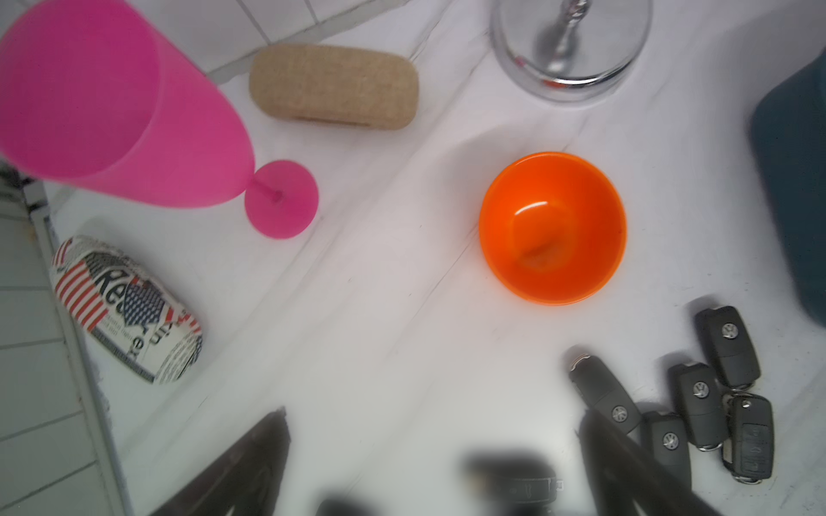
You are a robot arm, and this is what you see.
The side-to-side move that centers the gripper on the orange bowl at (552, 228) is 12 centimeters to the right.
